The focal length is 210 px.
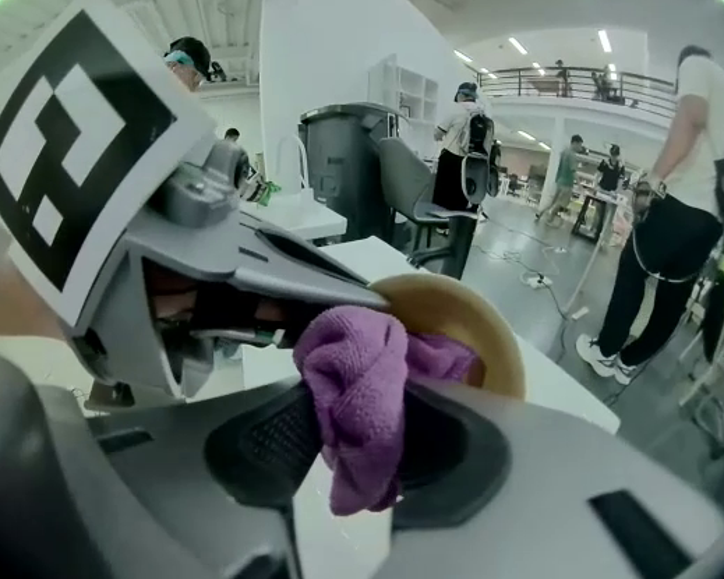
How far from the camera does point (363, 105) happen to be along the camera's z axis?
0.87 m

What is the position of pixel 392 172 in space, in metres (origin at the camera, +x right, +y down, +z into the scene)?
(0.162, -0.602, 0.977)

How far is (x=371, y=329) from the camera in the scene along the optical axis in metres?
0.09

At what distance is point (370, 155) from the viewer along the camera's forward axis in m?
1.04

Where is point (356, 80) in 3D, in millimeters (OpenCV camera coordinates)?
(-46, -2160, 1571)

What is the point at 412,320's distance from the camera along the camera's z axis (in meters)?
0.13

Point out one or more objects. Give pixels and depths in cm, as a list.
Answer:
- bowl (476,322): 10.8 cm
- purple cloth (357,399): 7.4 cm

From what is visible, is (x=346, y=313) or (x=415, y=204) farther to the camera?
(x=415, y=204)

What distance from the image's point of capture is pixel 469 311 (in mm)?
109

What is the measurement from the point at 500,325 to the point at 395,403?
0.227ft

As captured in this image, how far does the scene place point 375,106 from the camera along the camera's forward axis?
3.004ft

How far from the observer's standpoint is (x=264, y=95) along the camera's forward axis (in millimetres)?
921

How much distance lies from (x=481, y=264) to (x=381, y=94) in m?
2.03

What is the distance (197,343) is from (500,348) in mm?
159

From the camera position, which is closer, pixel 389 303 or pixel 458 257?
pixel 389 303

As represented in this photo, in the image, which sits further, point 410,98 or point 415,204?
point 410,98

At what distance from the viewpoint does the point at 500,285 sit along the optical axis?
130.6 cm

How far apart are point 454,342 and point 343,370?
70 mm
